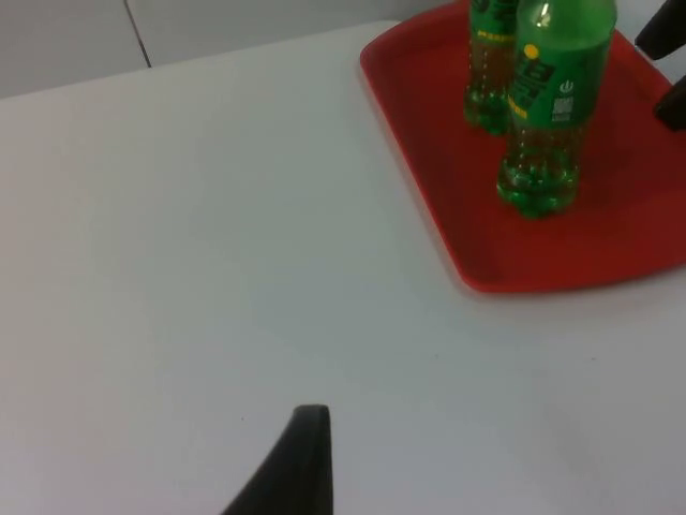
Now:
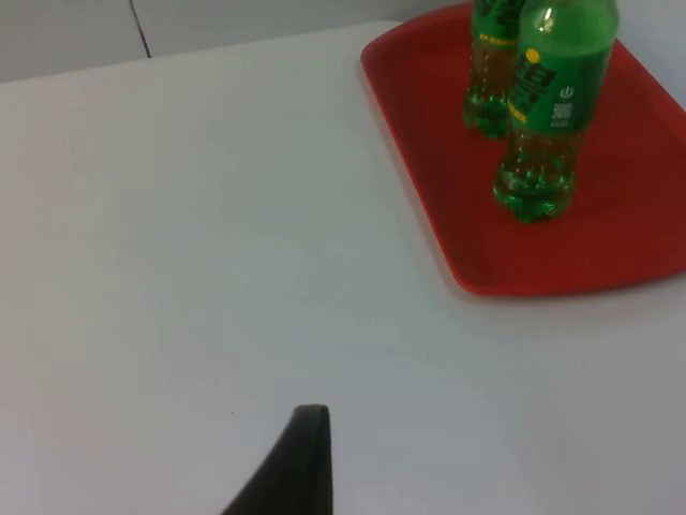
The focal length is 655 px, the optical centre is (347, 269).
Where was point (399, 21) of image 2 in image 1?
[397, 21]
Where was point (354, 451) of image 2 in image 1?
[365, 453]
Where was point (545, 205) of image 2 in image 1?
[549, 200]
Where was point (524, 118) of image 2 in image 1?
[525, 114]
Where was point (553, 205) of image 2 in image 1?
[557, 200]
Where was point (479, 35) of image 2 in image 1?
[477, 32]
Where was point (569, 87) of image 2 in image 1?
[569, 81]
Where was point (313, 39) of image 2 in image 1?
[312, 42]
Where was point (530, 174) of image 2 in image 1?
[533, 169]
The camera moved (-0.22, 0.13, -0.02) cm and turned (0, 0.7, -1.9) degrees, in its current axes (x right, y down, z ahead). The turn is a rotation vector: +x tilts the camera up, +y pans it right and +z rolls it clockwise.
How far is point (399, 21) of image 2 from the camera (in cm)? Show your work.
Match in image 1: (397, 21)
Lens distortion: small
With the camera's turn undone = (397, 21) rotated by (0, -0.7, 1.9) degrees = (397, 23)
Disparity in x = 397 - 399 = -2 px, too small to triangulate
Estimated depth ≈ 74.3 cm
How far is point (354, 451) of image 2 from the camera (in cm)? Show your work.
Match in image 1: (365, 453)
Lens distortion: small
With the camera's turn undone = (365, 453) rotated by (0, -0.7, 1.9) degrees = (351, 453)
Disparity in x = 351 - 354 = -3 px, too small to triangulate
Estimated depth ≈ 42.3 cm
